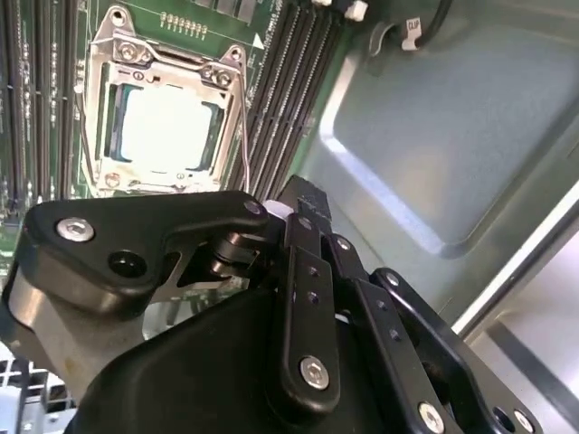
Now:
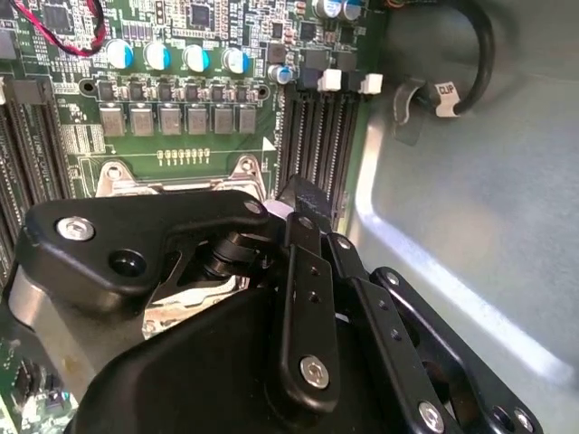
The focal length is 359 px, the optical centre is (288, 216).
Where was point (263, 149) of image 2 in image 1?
[253, 45]
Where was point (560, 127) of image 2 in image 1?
[484, 61]
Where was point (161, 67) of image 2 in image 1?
out of view
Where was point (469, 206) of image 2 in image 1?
[408, 126]
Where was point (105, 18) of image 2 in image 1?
out of view
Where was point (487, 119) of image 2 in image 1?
[437, 54]
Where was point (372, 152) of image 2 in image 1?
[343, 81]
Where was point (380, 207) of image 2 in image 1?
[339, 130]
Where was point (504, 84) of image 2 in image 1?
[456, 25]
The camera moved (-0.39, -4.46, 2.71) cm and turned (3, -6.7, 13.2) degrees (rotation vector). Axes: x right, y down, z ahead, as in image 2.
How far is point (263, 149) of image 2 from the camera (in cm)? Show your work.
In image 1: (253, 45)
Lens distortion: small
Without the rotation = (253, 45) rotated by (-3, 6.7, -13.2) degrees = (260, 76)
Shift in y = 76 − 149 = -73 px
Pixels from centre = 76 − 216 = -140 px
Depth = (focal length × move down − pixels from centre × move ahead) / shift = (359 × (-4.46) − (-140) × 2.71) / (-73) = (-1601.14 − (-379.4)) / (-73) = -1221.74 / (-73) = 16.7 cm
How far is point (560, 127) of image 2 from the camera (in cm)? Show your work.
In image 1: (484, 61)
Lens distortion: small
Without the rotation = (484, 61) rotated by (-3, 6.7, -13.2) degrees = (495, 26)
Shift in y = 26 − 127 = -101 px
Pixels from centre = 26 − 216 = -190 px
Depth = (focal length × move down − pixels from centre × move ahead) / shift = (359 × (-4.46) − (-190) × 2.71) / (-101) = (-1601.14 − (-514.9)) / (-101) = -1086.24 / (-101) = 10.8 cm
